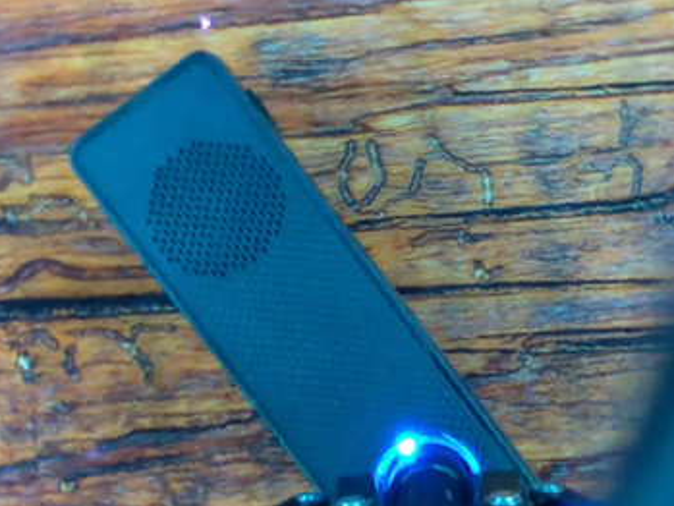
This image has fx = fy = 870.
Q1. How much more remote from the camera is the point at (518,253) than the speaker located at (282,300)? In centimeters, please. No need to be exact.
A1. 4

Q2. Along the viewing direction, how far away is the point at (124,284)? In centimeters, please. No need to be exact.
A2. 36

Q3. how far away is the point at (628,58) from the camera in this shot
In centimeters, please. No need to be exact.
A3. 32

